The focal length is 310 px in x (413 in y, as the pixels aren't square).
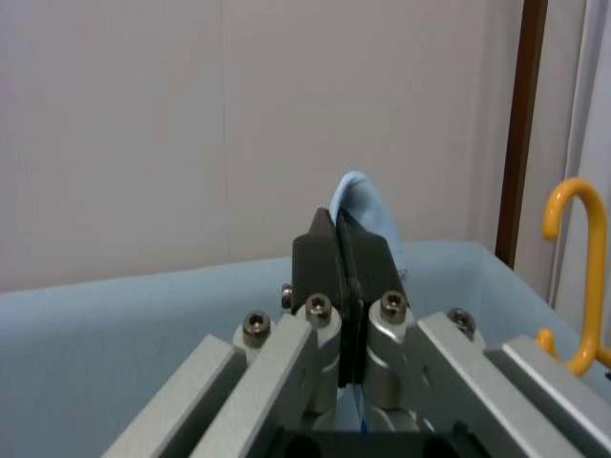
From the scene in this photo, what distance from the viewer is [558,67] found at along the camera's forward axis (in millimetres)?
896

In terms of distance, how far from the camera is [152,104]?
62.8 centimetres

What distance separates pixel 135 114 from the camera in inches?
24.40

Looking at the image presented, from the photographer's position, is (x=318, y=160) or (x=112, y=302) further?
(x=318, y=160)

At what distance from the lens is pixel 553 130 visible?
0.928m

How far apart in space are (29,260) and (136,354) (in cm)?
26.8

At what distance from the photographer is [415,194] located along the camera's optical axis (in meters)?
0.880

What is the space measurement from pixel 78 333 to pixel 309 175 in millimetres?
534

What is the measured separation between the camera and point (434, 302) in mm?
763

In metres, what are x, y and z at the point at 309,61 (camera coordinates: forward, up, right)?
(0.727, 0.299, 0.016)

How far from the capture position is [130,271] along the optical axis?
67.2 centimetres

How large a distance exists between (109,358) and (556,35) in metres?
1.269

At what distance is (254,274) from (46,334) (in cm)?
37.3

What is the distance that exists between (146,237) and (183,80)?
0.861 feet

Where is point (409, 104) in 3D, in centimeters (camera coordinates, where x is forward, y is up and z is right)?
(82.6, 25.4, 28.4)

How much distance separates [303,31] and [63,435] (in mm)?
771

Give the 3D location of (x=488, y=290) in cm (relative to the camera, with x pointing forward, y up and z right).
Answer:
(75.2, -11.0, 45.4)

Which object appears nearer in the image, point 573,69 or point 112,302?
point 112,302

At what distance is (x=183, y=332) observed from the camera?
0.576 meters

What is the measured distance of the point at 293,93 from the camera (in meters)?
0.729
